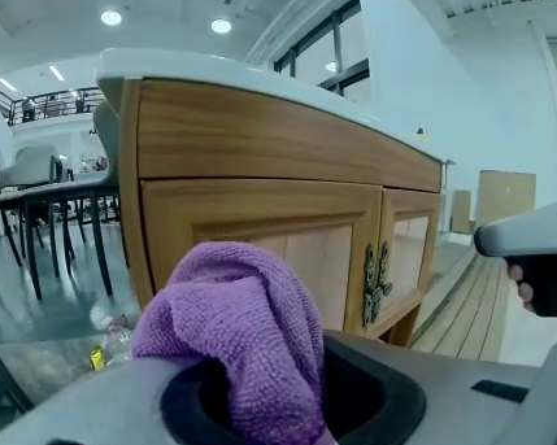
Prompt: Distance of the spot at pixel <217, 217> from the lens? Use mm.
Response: 151

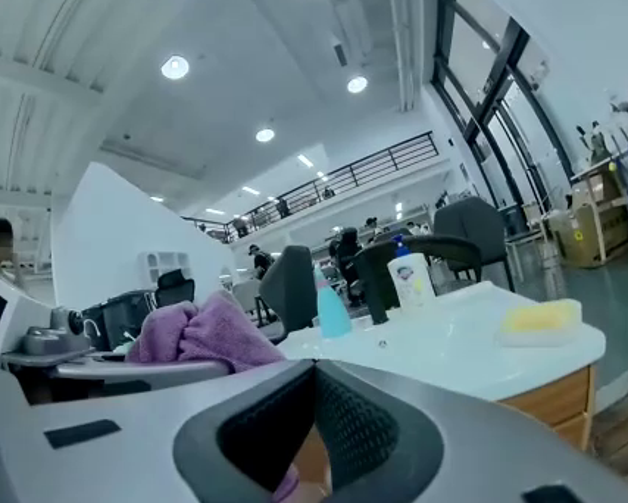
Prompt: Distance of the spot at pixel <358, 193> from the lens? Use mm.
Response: 5930

